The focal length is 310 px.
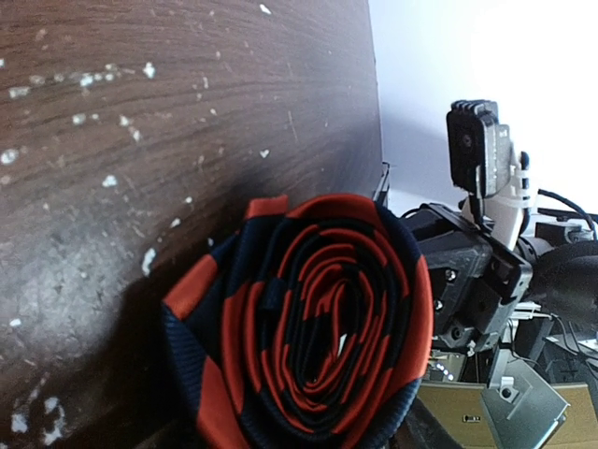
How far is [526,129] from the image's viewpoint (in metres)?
0.43

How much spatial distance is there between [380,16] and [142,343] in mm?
534

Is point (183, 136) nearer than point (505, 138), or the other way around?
point (183, 136)

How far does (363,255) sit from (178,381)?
63mm

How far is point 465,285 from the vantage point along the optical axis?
0.17m

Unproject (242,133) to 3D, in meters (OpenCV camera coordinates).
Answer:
(-0.023, -0.035, 0.105)

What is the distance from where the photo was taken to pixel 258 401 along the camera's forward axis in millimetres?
73

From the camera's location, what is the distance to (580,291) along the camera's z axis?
0.497 feet

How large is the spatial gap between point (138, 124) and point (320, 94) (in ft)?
0.48

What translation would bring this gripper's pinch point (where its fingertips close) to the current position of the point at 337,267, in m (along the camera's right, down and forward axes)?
(0.008, -0.042, 0.004)

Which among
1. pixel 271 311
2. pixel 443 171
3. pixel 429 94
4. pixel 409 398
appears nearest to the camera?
pixel 409 398

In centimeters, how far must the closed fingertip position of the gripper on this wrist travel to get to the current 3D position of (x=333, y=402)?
2.0

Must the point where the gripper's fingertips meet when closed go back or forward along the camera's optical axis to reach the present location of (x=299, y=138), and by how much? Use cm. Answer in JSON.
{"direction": "forward", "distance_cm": 6.1}

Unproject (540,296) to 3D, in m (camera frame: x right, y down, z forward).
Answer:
(0.172, 0.047, 0.186)

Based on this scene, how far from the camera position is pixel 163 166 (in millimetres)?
72

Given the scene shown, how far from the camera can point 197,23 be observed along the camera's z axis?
7.5 cm

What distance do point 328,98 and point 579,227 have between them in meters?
0.25

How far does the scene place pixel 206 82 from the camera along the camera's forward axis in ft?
0.27

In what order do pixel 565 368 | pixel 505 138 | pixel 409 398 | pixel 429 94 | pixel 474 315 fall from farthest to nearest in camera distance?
1. pixel 565 368
2. pixel 429 94
3. pixel 474 315
4. pixel 505 138
5. pixel 409 398

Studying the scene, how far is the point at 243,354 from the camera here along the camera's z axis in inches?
3.07

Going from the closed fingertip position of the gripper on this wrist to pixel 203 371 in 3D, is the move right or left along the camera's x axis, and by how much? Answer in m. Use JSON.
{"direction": "left", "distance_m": 0.026}

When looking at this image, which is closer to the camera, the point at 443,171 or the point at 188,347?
the point at 188,347

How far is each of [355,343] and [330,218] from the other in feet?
0.14

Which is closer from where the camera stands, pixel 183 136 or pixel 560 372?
pixel 183 136

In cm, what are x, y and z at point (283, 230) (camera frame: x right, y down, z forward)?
(-0.8, -0.1, 10.1)

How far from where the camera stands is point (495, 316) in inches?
6.13

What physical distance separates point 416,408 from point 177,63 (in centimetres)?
11.2
